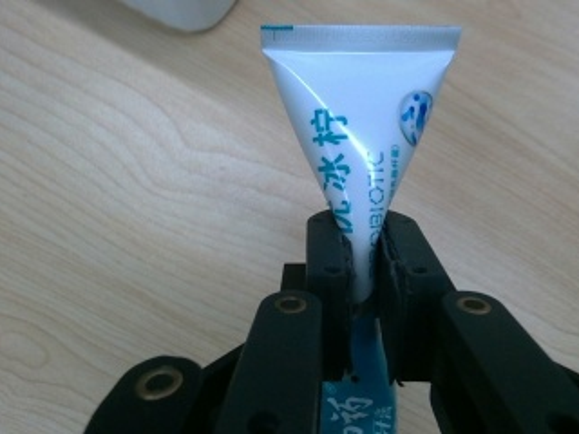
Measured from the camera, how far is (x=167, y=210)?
0.198m

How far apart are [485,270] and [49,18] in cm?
26.5

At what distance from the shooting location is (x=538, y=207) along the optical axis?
195mm

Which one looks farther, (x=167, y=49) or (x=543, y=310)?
(x=167, y=49)

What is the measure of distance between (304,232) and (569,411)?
0.504 ft

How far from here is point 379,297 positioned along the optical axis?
9.2 centimetres

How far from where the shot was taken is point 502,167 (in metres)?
0.200

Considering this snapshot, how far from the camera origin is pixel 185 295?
0.190 metres

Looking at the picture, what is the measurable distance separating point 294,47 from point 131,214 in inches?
5.77

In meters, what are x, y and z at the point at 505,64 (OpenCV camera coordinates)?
(0.122, -0.087, 0.211)

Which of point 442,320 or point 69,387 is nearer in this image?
point 442,320

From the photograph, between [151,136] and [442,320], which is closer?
[442,320]

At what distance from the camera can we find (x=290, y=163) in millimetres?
202

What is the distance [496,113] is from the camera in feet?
0.675

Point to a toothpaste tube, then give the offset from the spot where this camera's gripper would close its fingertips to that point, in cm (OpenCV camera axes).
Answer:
(357, 127), offset (-0.4, -2.5, -3.1)

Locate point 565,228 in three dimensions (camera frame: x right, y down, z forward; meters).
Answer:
(0.144, 0.006, 0.193)

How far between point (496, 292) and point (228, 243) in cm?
13.5

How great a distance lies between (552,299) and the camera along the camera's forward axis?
187 millimetres
